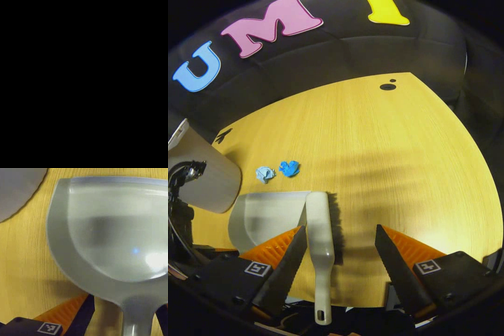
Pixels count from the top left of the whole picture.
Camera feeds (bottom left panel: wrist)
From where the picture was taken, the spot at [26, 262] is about 18.8 centimeters away.
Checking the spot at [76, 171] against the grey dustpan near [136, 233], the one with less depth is the grey dustpan near [136, 233].
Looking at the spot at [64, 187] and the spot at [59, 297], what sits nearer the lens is the spot at [64, 187].
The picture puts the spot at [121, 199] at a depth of 14.1 centimeters.
